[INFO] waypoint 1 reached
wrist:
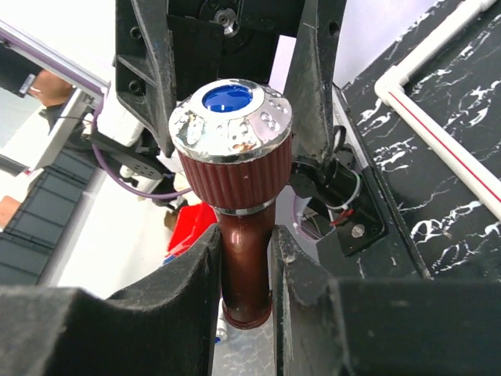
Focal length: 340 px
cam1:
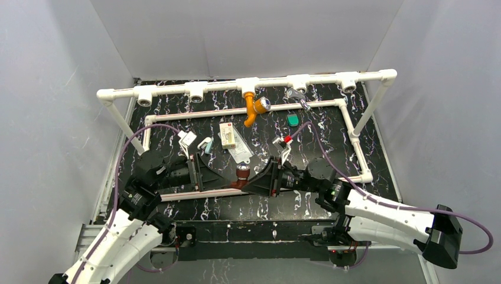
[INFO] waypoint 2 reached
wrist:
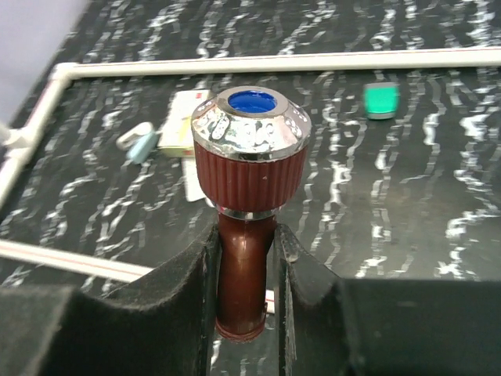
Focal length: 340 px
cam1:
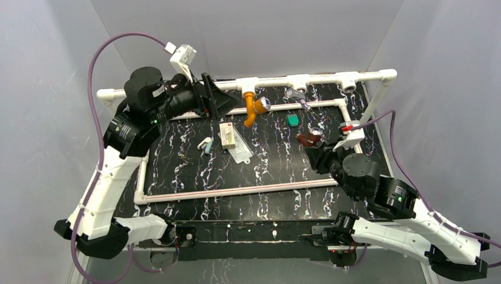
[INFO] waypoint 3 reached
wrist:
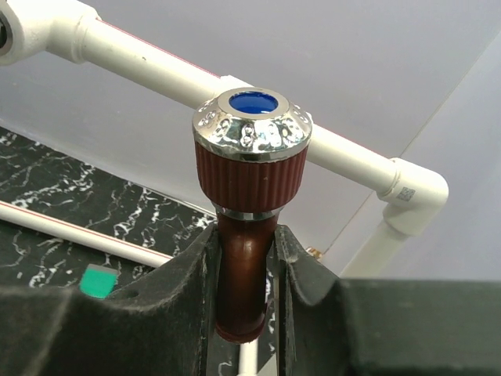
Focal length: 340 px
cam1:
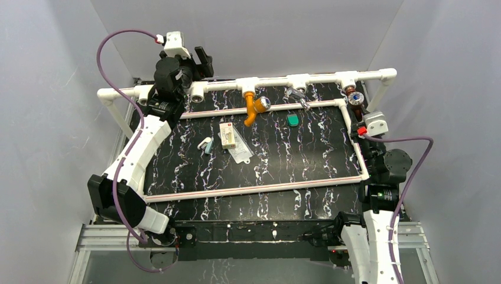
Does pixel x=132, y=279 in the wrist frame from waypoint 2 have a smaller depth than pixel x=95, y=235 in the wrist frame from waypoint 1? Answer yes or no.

Yes

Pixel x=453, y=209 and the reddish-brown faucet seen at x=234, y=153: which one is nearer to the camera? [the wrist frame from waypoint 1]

The reddish-brown faucet seen at x=234, y=153

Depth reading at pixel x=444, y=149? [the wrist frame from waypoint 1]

372 mm

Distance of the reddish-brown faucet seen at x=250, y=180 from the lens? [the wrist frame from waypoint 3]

102 mm

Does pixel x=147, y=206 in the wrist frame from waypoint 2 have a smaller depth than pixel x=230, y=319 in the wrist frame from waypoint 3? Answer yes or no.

No

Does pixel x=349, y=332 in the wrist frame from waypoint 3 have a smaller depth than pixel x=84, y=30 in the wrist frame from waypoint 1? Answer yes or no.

Yes

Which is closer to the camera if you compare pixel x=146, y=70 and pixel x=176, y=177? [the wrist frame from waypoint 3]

Pixel x=146, y=70

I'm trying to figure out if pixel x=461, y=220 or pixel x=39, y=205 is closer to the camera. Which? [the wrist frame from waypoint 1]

Pixel x=461, y=220

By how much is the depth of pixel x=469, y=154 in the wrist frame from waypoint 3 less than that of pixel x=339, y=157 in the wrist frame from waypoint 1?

99 mm

